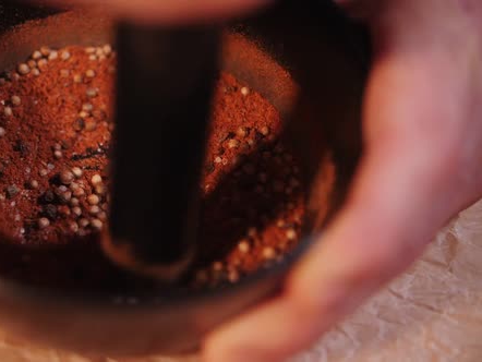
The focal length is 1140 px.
The breadth of the black metal shaft is about 2.4 centimetres.
Relative to the camera, the black metal shaft sits at a depth of 29.7 centimetres.
